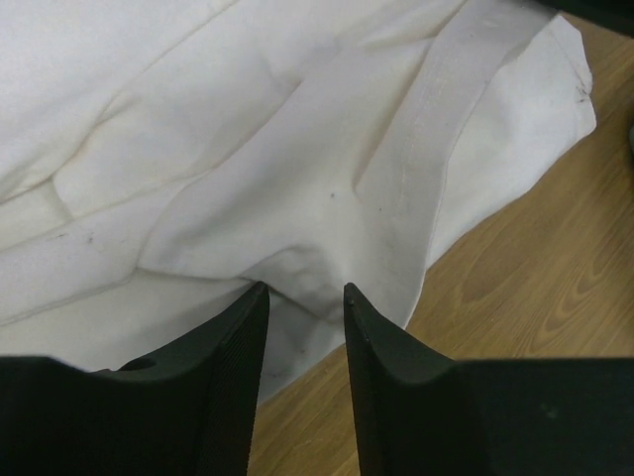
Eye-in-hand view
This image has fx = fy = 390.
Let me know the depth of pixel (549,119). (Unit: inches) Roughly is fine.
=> 8 in.
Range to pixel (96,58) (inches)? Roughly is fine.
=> 5 in.
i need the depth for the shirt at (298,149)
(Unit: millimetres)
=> 132 mm.
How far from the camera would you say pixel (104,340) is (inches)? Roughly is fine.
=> 5 in.
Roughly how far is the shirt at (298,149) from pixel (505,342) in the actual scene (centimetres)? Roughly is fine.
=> 18 cm.
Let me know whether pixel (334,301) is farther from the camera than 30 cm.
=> No.
